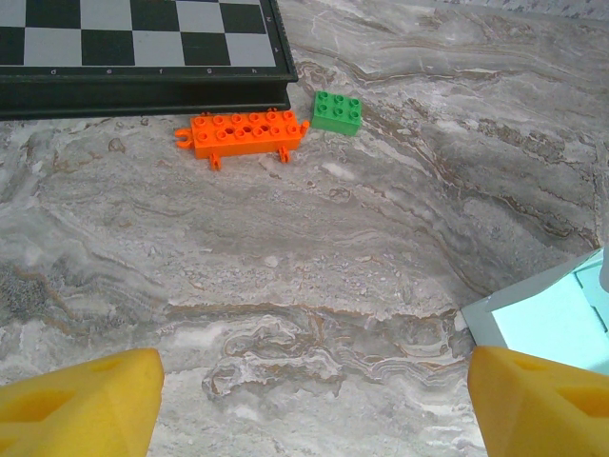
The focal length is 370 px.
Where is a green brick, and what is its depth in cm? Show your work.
Pixel: (337, 113)
Opposite edges: (313, 108), (360, 118)
Size in the image = √((360 - 313)² + (118 - 108)²) = 48 px
True size ≈ 4.7 cm
Depth = focal length × true size / size in the image = 370 × 4.7 / 48 = 36.2 cm
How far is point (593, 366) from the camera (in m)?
0.34
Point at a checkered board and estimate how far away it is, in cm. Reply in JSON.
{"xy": [204, 38], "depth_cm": 33.7}
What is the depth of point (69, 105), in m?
0.31
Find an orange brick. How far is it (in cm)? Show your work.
Pixel: (216, 137)
Opposite edges: (177, 144), (303, 137)
Size in the image = √((303 - 177)² + (144 - 137)²) = 126 px
True size ≈ 11.3 cm
Depth = focal length × true size / size in the image = 370 × 11.3 / 126 = 33.2 cm
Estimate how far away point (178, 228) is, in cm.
30.7
